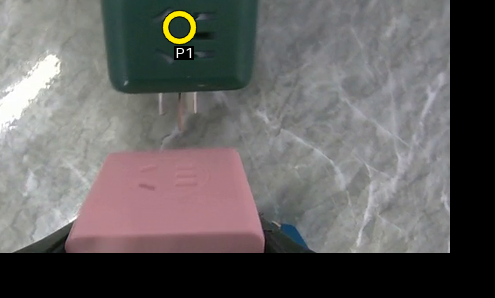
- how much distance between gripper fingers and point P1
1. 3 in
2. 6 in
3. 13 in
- 1.
